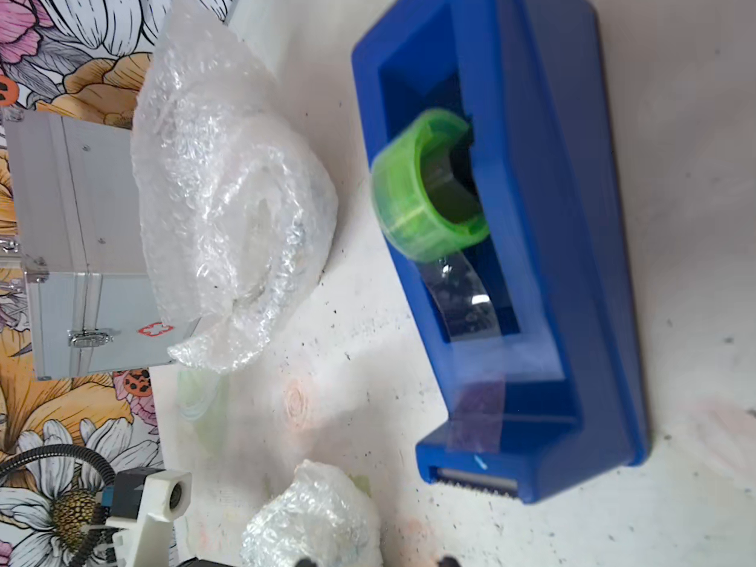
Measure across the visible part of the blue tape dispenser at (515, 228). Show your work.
Real size ≈ 8.0 cm
Edges: (388, 248), (621, 212)
Size in the image = √((621 − 388)² + (248 − 212)²) = 236 px
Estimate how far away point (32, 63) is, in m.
0.41
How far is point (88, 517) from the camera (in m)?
0.73
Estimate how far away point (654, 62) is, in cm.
13.1
